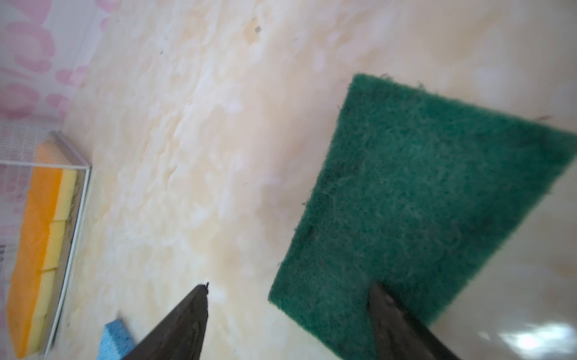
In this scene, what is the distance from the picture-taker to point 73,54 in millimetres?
330

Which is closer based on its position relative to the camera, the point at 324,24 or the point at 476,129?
the point at 476,129

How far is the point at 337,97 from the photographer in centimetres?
11.6

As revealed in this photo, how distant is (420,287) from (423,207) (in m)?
0.03

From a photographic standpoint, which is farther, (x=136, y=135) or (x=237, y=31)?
(x=136, y=135)

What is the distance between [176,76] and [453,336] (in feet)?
0.86

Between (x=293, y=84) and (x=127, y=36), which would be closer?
(x=293, y=84)

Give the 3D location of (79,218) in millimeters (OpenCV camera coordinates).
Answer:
(-301, 51, 293)

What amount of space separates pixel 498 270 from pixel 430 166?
0.04 m

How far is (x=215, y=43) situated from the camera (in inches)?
6.74

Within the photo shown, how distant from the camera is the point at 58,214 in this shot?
27.2 cm

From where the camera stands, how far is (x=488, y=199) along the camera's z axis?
0.261 feet

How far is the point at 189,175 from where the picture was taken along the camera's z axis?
0.583ft

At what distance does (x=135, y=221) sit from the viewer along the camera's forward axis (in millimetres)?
219

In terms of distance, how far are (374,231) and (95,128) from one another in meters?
0.38

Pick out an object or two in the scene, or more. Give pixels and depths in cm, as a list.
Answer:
- dark green sponge (421, 193): 8.9 cm

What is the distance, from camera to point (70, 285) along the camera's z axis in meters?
0.30

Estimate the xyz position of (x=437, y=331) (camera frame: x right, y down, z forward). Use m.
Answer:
(0.066, 0.061, 0.088)
